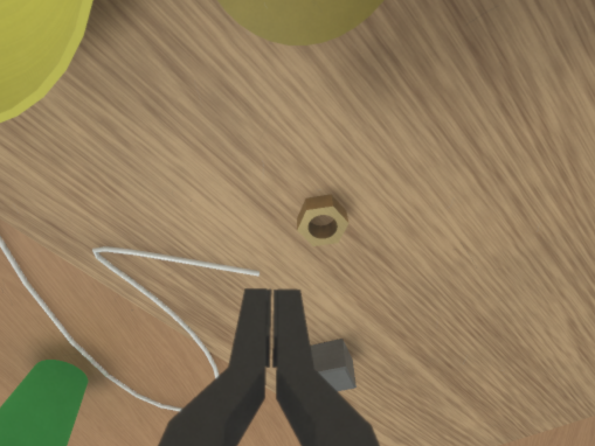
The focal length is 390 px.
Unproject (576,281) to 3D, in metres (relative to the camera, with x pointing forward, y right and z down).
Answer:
(0.265, 0.181, 0.039)

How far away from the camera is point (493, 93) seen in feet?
0.64

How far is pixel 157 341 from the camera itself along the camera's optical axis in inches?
11.88

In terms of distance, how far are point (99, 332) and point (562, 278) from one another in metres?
0.33

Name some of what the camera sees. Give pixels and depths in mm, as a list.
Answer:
- block (334, 363): 280 mm
- cup (28, 431): 262 mm
- nut (326, 230): 233 mm

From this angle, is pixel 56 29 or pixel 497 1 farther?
pixel 497 1

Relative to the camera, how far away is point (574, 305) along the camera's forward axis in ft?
0.91

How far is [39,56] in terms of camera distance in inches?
6.01

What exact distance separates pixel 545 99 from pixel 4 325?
392 millimetres

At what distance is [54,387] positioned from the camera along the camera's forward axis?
0.30 m

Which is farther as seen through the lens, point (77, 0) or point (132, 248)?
point (132, 248)

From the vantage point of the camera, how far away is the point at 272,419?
36.6 cm

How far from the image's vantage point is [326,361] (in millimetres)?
284

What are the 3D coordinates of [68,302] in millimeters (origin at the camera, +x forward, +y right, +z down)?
(277, -172, 60)

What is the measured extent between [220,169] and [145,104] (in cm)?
5.1

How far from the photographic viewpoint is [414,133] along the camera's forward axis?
0.21 metres

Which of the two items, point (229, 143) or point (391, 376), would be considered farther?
point (391, 376)

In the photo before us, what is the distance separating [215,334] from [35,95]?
0.21 metres
